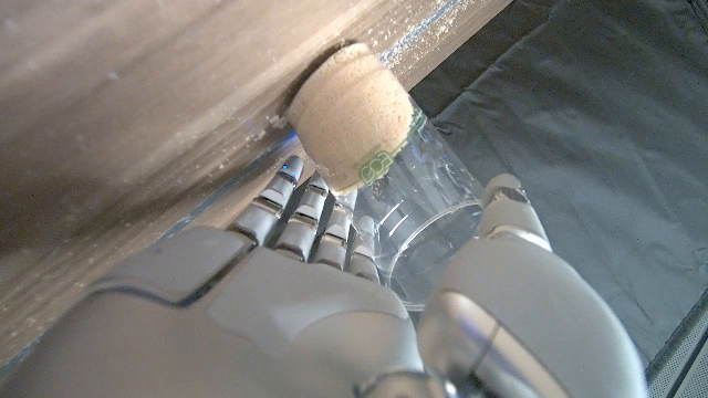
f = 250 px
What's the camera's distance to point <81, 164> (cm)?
7.0 cm
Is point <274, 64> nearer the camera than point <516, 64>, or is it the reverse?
point <274, 64>
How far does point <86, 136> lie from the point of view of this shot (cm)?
6.5 cm
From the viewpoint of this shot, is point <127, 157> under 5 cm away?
no
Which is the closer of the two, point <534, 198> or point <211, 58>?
point <211, 58>
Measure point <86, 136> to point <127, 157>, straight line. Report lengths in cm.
1.7 cm
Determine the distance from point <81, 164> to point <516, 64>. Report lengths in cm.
69.9 cm
